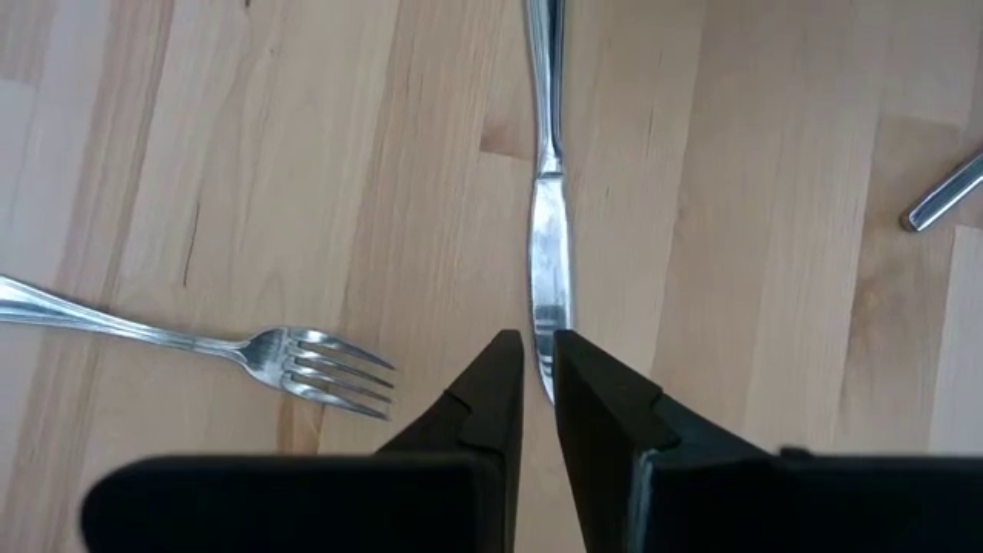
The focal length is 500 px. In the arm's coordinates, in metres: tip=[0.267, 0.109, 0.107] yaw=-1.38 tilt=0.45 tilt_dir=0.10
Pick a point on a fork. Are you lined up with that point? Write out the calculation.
Fork: at (315, 369)
Where the gripper would land: (503, 339)
Error right in the image: about -0.080 m
Error up in the image: about -0.012 m
Image right, in the arm's axes = (cos(yaw), sin(yaw)) = (cos(-1.38), sin(-1.38)) = (0.190, -0.982)
Image up, in the arm's axes = (-sin(yaw), cos(yaw)) = (0.982, 0.190)
Move = error right * image right + error up * image up = -0.080 * (0.190, -0.982) + (-0.012) * (0.982, 0.190) = (-0.027, 0.076) m
Target = tip + move = (0.267, 0.109) + (-0.027, 0.076) = (0.240, 0.185) m
Distance to move = sqrt((-0.027)^2 + 0.076^2) = 0.081 m
Lined up (within 0.02 m)? 0.081 >= 0.02, so no
